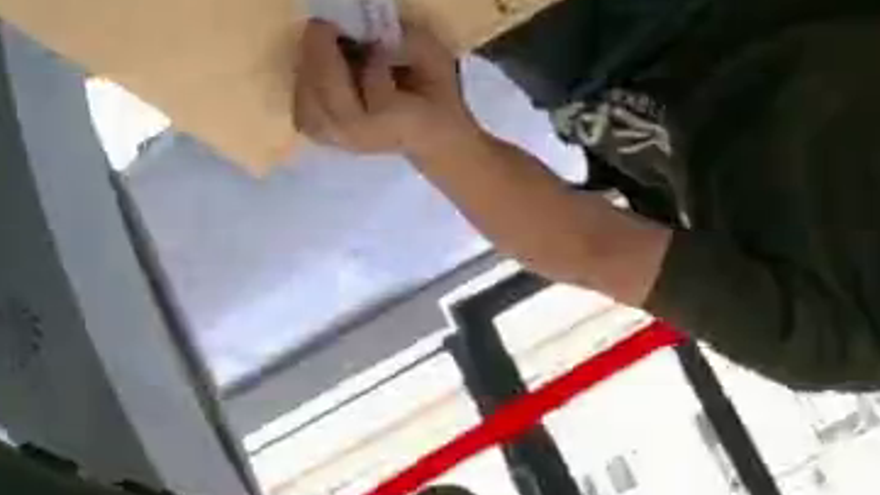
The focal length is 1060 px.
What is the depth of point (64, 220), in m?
1.447
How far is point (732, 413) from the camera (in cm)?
368.9
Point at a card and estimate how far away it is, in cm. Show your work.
Location: (349, 15)
Endpoints: (315, 19), (400, 19)
Size in the image = 400 - 315 = 85 px
Actual size ~ 5.3 cm
Distance = focal length * actual size / size in the image = 1060 * 5.3 / 85 = 66.1 cm
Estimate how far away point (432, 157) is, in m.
0.725
